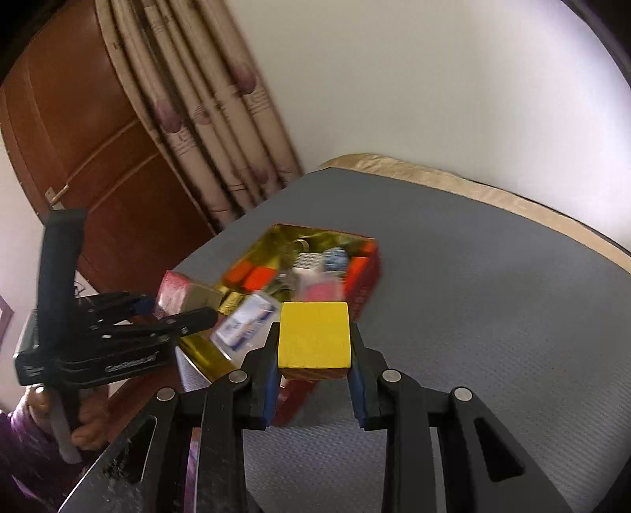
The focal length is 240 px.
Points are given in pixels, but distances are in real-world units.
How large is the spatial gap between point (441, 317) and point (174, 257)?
102.0 centimetres

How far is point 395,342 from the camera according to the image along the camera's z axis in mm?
243

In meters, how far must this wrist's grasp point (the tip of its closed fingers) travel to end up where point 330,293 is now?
0.15

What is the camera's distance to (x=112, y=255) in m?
0.75

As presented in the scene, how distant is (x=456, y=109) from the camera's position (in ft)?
1.06

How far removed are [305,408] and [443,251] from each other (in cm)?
26.6

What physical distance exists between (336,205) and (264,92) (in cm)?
56.7

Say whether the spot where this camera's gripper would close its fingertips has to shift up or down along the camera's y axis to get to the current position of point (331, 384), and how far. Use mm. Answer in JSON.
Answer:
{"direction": "down", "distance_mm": 82}

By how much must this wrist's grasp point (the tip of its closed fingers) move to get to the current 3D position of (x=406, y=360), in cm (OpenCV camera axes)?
(9.3, 5.6, 9.6)

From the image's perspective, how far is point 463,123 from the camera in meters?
0.33

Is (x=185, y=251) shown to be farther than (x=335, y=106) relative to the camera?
Yes

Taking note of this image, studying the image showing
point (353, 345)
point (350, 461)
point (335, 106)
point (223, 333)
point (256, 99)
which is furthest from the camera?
point (256, 99)

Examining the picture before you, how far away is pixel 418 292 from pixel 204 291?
23.6cm

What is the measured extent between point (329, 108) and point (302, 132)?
186 mm

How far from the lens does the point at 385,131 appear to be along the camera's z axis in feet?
1.62

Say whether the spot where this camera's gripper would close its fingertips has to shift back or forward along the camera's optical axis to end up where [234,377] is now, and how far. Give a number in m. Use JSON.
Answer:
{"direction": "back", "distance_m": 0.052}

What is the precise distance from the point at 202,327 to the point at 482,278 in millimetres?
310

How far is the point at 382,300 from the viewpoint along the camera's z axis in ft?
0.94

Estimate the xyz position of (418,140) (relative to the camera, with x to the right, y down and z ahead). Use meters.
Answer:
(0.229, -0.285, 0.443)

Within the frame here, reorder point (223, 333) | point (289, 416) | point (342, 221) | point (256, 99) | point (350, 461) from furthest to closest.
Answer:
point (256, 99) > point (342, 221) > point (223, 333) > point (289, 416) > point (350, 461)

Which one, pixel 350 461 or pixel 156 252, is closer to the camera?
pixel 350 461

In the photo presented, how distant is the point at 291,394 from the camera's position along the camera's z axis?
19.9 centimetres

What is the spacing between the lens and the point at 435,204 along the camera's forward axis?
1.234ft

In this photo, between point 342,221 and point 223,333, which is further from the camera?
point 342,221

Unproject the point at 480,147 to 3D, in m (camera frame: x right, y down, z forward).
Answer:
(0.316, -0.234, 0.341)

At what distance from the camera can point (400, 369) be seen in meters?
0.22

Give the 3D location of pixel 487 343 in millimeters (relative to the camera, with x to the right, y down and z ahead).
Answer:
(182, 76, 199)
